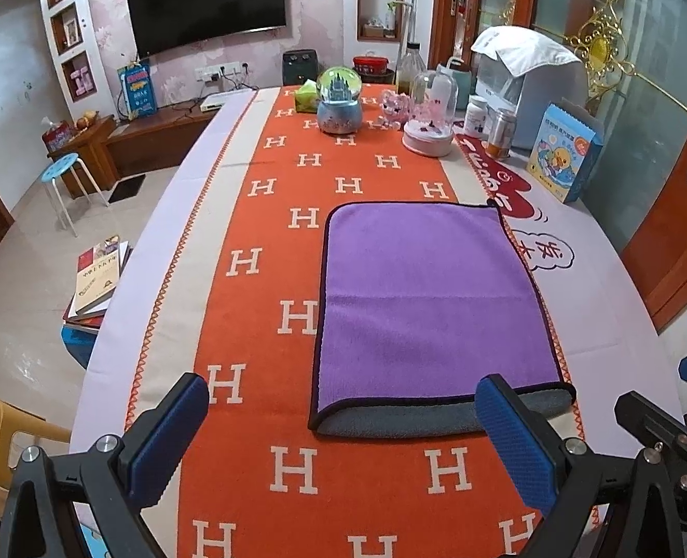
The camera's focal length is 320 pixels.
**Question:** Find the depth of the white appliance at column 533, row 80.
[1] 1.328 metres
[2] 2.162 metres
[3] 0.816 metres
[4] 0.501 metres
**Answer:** 4

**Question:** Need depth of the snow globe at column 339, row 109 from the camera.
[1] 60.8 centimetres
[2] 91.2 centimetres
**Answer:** 1

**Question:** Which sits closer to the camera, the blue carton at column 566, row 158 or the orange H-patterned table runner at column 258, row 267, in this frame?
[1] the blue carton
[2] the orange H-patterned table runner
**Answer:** 2

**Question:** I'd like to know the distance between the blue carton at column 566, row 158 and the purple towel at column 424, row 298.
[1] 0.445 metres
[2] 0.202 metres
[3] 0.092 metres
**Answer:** 1

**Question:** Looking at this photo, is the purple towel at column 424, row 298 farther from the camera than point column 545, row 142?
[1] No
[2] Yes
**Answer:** 1

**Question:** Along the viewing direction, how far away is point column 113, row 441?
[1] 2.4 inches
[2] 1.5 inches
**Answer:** 1

